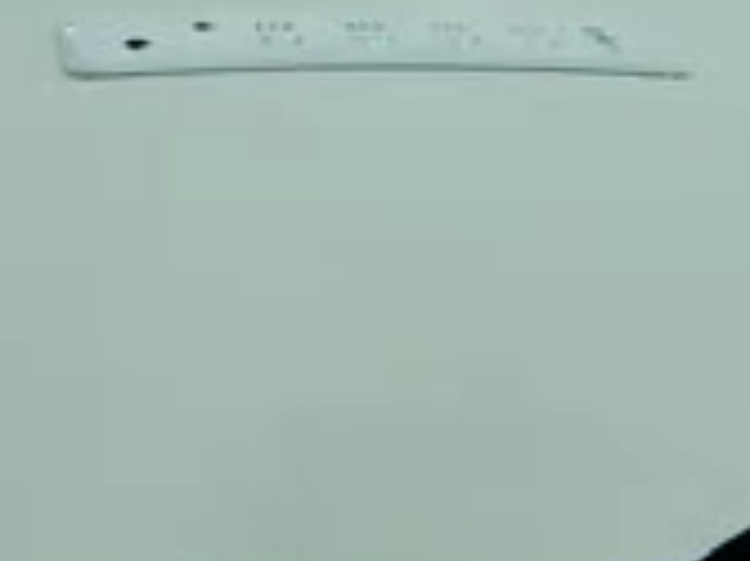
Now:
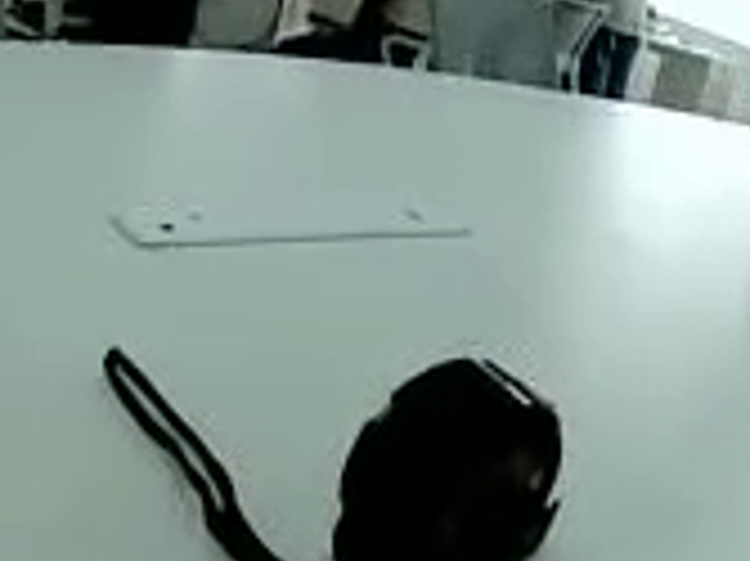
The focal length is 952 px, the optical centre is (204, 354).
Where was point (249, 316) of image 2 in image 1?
[163, 211]
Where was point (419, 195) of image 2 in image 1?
[621, 9]
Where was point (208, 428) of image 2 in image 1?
out of view
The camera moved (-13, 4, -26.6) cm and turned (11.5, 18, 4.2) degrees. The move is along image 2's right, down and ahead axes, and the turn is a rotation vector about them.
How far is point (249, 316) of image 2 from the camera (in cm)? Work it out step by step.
In image 1: (163, 211)
Lens distortion: small
Corrected for the turn = (163, 211) rotated by (-11.5, -18, -4.2) degrees = (-154, 417)
Shift in x = -154 - 249 = -403 px
Pixels from centre = -154 - 204 = -358 px
Depth = (focal length × move right - pixels from centre × move ahead) / shift = (952 × (-13) - (-358) × (-26.6)) / (-403) = (-12376 - 9522.8) / (-403) = -21898.8 / (-403) = 54.3 cm
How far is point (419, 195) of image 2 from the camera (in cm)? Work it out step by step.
In image 1: (621, 9)
Lens distortion: too large to triangulate
Depth ≈ 82.4 cm
